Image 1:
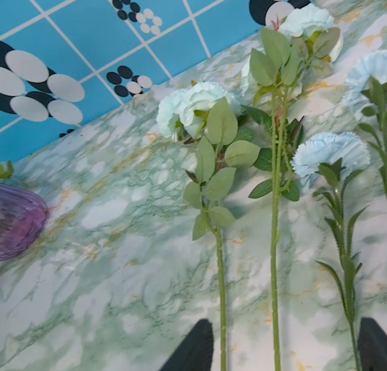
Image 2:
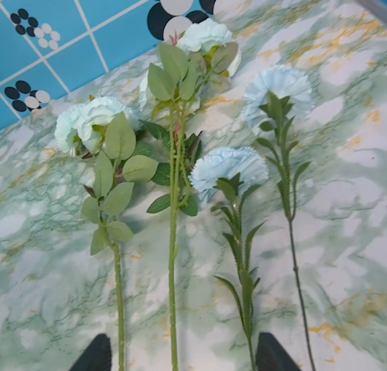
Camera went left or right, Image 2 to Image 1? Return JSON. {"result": "left"}
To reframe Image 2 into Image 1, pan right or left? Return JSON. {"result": "left"}
